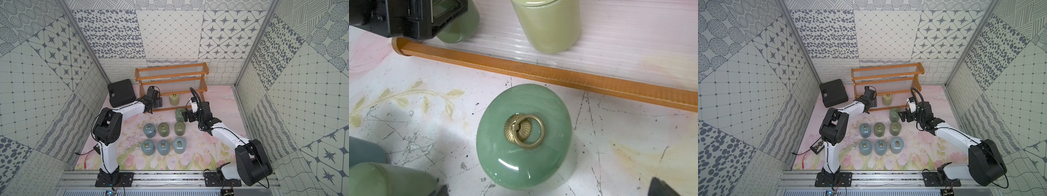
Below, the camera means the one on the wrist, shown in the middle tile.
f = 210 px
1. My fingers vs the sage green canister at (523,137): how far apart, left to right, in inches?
0.7 inches to the left
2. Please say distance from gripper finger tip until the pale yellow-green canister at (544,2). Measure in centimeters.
16.2 centimeters
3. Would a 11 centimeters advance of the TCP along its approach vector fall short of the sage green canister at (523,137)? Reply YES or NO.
NO
